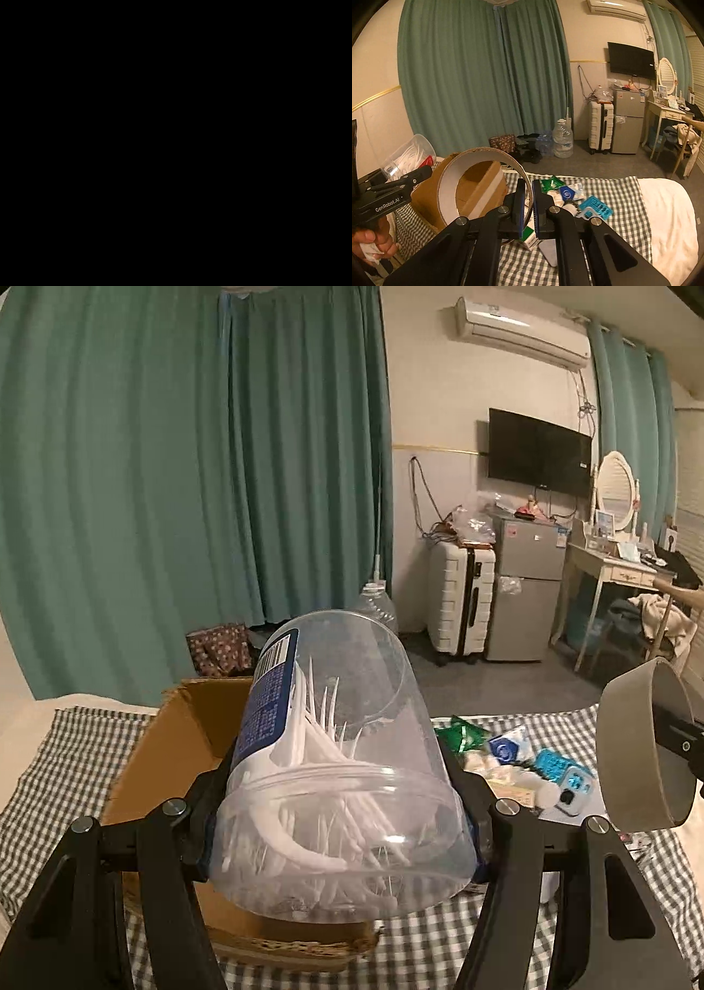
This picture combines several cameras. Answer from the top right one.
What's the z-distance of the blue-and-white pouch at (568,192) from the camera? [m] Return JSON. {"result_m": 0.38}
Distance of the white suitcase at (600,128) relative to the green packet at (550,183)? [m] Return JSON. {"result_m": 1.26}
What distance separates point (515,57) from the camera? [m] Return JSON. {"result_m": 1.69}
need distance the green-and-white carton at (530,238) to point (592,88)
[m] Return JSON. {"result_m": 1.83}
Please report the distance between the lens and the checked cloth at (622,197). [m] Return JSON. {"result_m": 0.33}
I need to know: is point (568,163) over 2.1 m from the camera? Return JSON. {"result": false}
